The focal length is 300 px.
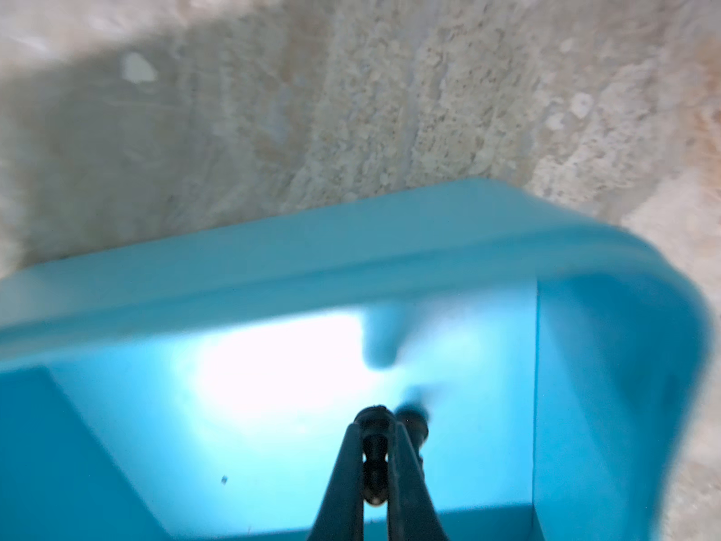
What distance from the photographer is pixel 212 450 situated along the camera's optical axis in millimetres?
137

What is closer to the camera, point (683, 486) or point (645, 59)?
point (645, 59)

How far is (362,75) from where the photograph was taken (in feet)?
0.269

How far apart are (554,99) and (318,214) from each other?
7.2 centimetres

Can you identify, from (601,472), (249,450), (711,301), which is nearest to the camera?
(601,472)

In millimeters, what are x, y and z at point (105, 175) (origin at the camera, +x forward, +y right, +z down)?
(96, -78, -27)

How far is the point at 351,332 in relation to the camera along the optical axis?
0.111m

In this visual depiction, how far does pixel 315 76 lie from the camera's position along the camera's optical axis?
0.272 feet

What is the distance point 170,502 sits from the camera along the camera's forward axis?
5.97 inches

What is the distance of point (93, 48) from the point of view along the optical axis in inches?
3.28

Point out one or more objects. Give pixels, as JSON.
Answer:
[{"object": "blue rectangular tray", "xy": [352, 235]}]

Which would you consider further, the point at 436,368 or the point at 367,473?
the point at 436,368

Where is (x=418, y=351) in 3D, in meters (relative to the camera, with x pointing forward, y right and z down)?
(0.113, 0.022, 0.028)

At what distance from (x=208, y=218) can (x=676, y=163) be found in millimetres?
144

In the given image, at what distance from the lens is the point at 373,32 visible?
7.8 cm

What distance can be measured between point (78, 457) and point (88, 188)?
102mm

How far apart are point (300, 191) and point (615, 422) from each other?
0.097m

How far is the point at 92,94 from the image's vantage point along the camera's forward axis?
8.8 centimetres
